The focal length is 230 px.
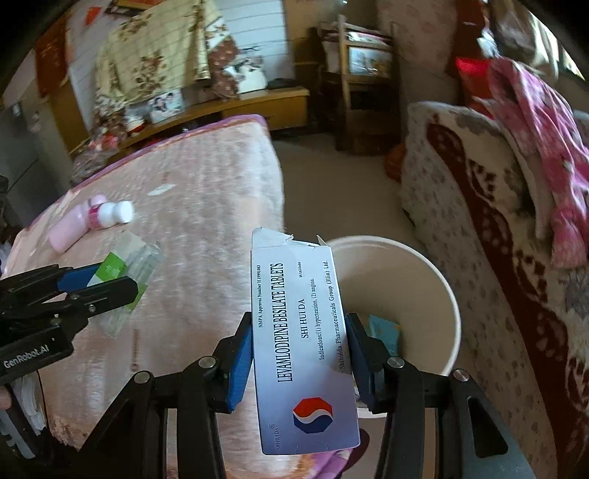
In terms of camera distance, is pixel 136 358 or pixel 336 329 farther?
pixel 136 358

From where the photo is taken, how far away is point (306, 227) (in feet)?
3.08

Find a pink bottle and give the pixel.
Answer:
(68,227)

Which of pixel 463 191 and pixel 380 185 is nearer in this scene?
pixel 463 191

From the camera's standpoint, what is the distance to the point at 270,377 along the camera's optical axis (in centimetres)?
8.8

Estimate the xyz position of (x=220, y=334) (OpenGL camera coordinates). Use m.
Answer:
(-0.069, -0.066, -0.191)

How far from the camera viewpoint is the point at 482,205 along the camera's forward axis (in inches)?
14.94

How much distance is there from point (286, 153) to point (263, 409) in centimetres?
151.0

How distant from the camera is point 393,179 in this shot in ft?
3.55

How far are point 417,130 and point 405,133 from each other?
70.0cm

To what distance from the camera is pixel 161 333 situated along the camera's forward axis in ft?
0.63

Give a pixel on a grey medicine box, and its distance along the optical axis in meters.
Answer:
(299,331), 0.101 meters

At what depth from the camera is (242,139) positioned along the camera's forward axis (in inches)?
18.92

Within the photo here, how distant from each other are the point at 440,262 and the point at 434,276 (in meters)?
0.44

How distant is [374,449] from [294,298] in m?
0.56

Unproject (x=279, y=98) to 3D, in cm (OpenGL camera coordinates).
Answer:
(-10.3, 99.4, -112.8)

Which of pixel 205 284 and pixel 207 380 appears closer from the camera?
pixel 207 380

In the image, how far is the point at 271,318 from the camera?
10.3 centimetres

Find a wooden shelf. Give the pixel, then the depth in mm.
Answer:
(228, 106), 1117 mm

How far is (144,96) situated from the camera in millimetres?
1013
